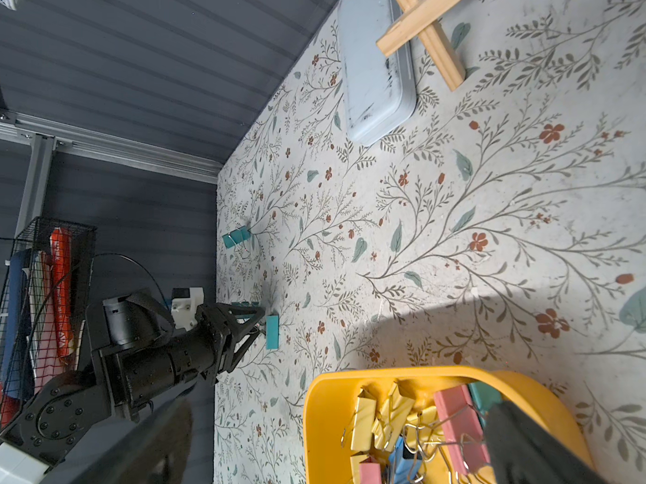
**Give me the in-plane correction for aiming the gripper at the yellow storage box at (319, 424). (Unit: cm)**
left 2.5 cm, then down 22.2 cm

